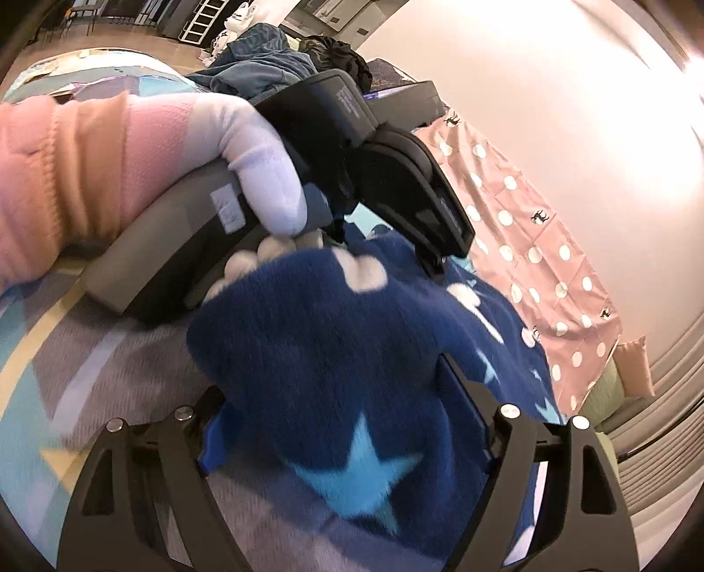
**How much is the distance from pixel (463, 242) to pixel (192, 181)? (in meters) Roughly is fine.**
0.13 meters

**Can you tell me which is farther away, pixel (411, 345) or pixel (437, 100)?**
pixel (437, 100)

**Nearer to camera: pixel (192, 181), or pixel (444, 71)?**
pixel (192, 181)

**How do pixel (525, 311) and pixel (454, 250) compare, which is closer to the camera?**
pixel (454, 250)

**Where along the depth axis is pixel (463, 242), counting from the camera? (in meters) Roughly is fine.**
0.14 meters

**In three-dimensional space, how far apart are pixel (444, 71) and pixel (437, 100)? (in meters) Roughly is fine.**
1.49 meters

